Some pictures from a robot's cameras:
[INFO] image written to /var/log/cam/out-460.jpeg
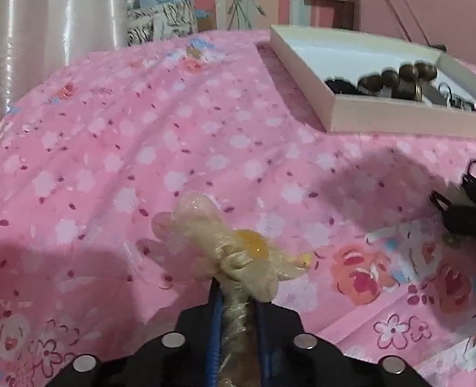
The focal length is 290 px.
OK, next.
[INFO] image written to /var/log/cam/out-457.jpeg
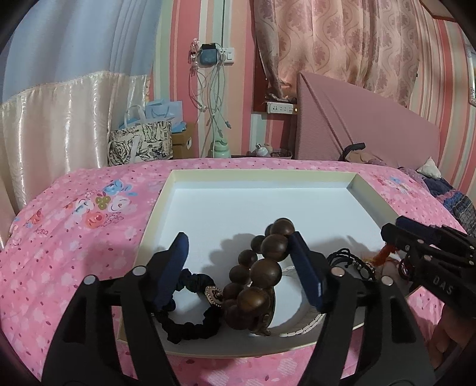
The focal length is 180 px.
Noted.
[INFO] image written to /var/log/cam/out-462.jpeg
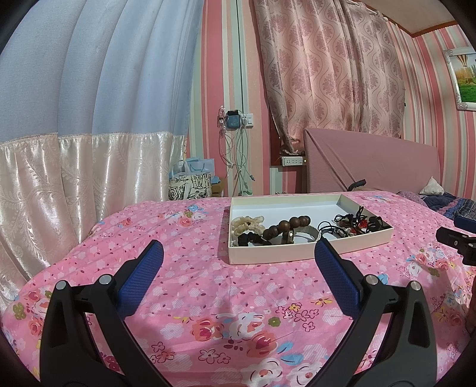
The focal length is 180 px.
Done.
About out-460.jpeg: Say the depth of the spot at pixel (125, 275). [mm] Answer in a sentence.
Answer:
The spot at pixel (125, 275) is at a depth of 128 millimetres.
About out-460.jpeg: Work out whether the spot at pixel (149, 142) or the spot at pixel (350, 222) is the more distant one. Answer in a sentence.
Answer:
Of the spot at pixel (149, 142) and the spot at pixel (350, 222), the one with the larger depth is the spot at pixel (149, 142).
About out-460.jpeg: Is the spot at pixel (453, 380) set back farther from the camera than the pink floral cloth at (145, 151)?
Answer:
no
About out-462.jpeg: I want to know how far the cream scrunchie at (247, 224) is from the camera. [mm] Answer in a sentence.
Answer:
The z-distance from the camera to the cream scrunchie at (247, 224) is 343 millimetres.
